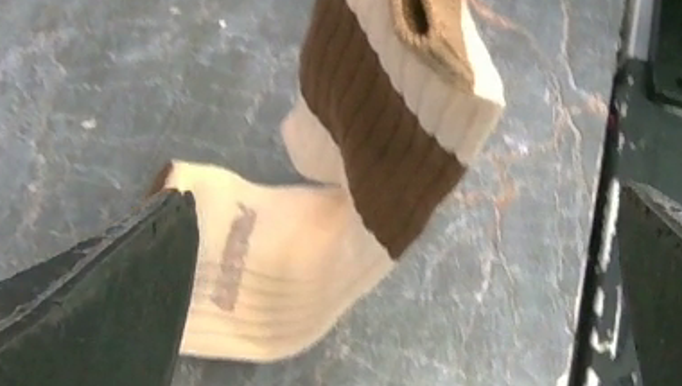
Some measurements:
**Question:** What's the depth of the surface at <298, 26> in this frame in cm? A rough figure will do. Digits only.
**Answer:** 38

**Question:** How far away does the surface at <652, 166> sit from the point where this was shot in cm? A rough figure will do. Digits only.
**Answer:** 36

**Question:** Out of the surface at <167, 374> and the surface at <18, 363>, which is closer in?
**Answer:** surface at <18, 363>

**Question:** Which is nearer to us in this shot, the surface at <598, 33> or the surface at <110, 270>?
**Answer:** surface at <110, 270>

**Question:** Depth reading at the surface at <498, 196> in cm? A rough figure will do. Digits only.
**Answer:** 35

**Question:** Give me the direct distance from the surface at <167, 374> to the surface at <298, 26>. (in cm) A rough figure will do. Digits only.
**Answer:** 27

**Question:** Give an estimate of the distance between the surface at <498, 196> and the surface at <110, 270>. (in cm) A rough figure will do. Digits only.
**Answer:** 26

